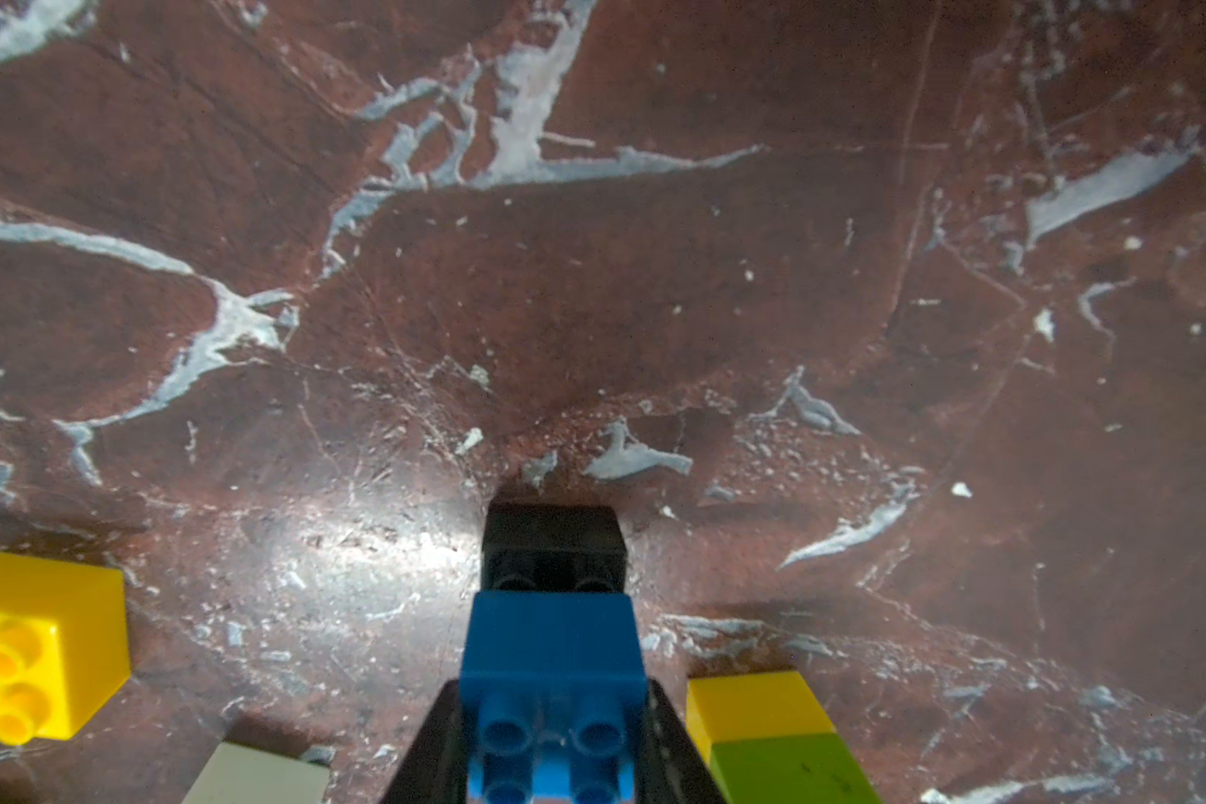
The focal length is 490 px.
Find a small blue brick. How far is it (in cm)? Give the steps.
Location: (552, 683)
Endpoints: (462, 699), (643, 706)
Size in the image = √((643 − 462)² + (706 − 699)²) = 181 px
Actual size ≈ 3.1 cm
Depth = focal length × actual size / size in the image = 490 × 3.1 / 181 = 8.4 cm
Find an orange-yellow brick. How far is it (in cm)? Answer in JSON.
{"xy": [8, 644], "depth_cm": 10.5}
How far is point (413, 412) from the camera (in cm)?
11.4
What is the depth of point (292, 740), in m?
0.140
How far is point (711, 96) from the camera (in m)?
0.097
